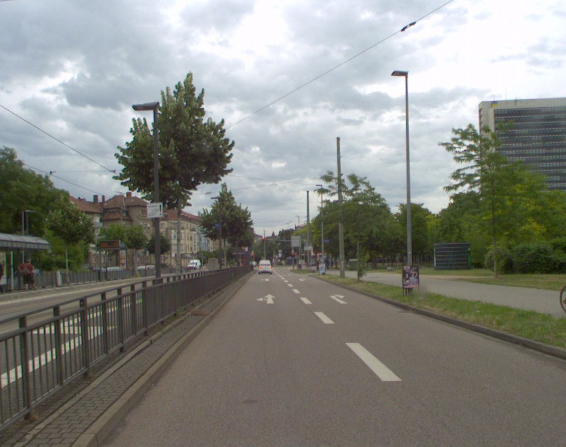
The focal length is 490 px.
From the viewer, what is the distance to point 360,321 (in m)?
12.2

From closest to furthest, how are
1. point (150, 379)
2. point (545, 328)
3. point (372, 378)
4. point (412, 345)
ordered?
point (150, 379), point (372, 378), point (412, 345), point (545, 328)

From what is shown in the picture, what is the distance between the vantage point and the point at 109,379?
5.58m

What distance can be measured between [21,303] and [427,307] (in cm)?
1636

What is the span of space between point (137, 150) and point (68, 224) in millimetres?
22693

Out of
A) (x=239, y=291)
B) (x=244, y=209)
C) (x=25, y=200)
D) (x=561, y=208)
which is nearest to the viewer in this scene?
(x=239, y=291)

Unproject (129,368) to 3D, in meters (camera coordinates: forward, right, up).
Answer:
(6.17, -1.95, -1.83)

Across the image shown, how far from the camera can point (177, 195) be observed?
1400 cm

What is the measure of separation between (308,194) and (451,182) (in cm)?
4316

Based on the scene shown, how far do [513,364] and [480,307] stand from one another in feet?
21.9

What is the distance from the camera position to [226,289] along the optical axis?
23.6 m

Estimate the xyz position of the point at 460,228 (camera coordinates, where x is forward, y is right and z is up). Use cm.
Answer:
(6861, 2462, -74)

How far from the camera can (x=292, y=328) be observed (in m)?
10.9

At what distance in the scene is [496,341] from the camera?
905cm

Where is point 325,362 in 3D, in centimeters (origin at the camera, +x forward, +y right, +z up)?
(717, 64, -203)

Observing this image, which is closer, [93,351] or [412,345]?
[93,351]

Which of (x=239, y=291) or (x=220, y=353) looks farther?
(x=239, y=291)

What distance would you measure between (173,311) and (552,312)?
884cm

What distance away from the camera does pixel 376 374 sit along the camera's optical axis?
6363 mm

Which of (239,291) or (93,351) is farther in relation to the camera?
(239,291)

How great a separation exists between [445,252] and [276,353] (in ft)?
140

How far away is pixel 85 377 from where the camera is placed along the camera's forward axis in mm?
5534

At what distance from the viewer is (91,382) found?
536 centimetres
